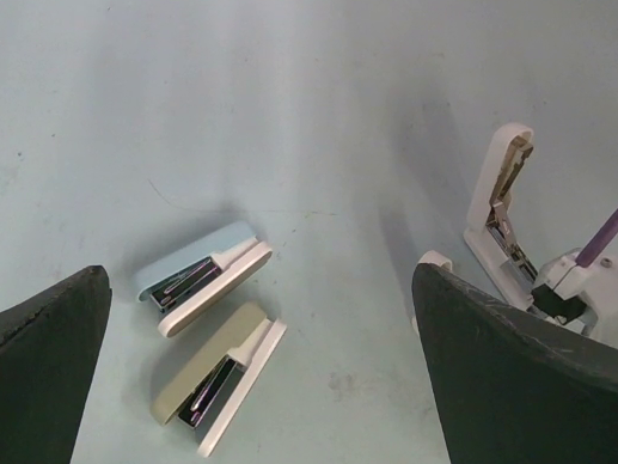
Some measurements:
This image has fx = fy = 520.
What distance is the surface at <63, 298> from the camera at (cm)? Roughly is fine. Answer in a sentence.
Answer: In this image, the depth of the surface at <63, 298> is roughly 11 cm.
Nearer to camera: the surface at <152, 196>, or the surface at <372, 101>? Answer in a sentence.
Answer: Weighing the surface at <152, 196> against the surface at <372, 101> for camera distance, the nearer is the surface at <152, 196>.
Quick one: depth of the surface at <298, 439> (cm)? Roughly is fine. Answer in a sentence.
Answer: The surface at <298, 439> appears at a camera distance of 37 cm.
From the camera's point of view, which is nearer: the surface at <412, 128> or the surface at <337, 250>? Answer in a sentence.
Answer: Of the surface at <412, 128> and the surface at <337, 250>, nearest the camera position is the surface at <337, 250>.
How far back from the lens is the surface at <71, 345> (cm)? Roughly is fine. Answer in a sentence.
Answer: The estimated depth of the surface at <71, 345> from the camera is 12 cm.
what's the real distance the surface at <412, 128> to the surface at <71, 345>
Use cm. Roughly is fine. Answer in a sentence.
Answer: The real-world distance between the surface at <412, 128> and the surface at <71, 345> is approximately 45 cm.
